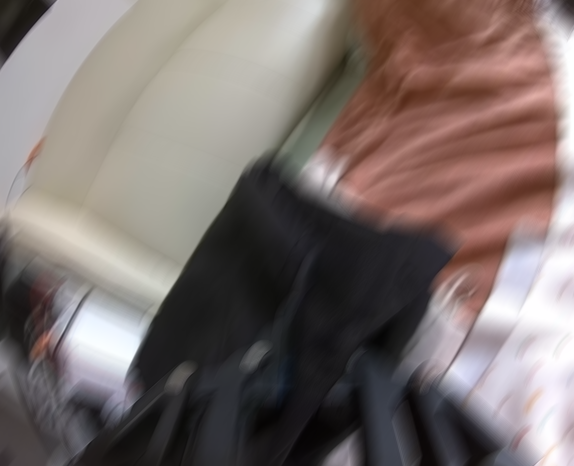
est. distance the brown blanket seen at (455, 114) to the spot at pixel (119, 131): 25 in
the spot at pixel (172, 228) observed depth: 19 in
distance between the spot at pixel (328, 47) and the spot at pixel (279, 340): 28 in
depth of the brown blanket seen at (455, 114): 8 in
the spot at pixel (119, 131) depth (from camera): 17 in
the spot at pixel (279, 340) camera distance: 4 in
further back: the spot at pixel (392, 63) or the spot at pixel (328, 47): the spot at pixel (328, 47)
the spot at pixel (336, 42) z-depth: 20 in
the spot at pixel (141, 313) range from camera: 18 in
